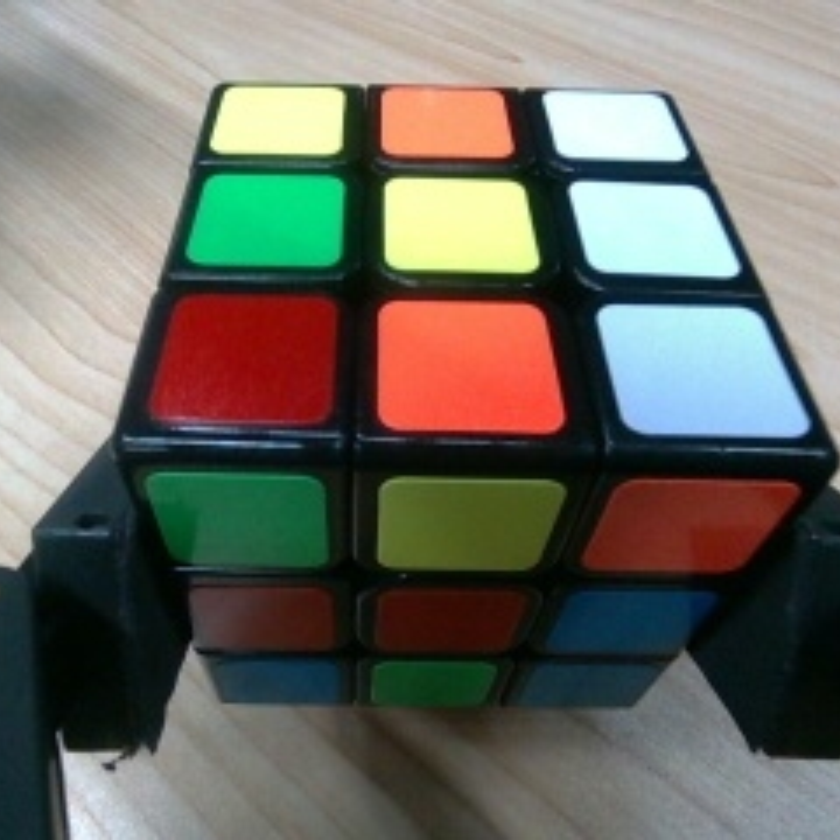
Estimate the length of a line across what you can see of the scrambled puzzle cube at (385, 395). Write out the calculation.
Actual span ≈ 5.6 cm
Opposite edges: (127, 395), (806, 395)
Apparent span = 806 − 127 = 679 px
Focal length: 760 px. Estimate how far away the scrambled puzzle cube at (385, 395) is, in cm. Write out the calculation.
Depth = focal length × actual span / apparent span = 760 × 5.6 / 679 = 6.3 cm
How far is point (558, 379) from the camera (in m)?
0.06
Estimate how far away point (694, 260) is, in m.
0.07
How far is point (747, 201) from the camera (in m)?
0.20
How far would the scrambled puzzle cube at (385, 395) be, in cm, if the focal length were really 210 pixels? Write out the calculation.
Depth = focal length × actual span / apparent span = 210 × 5.6 / 679 = 1.7 cm
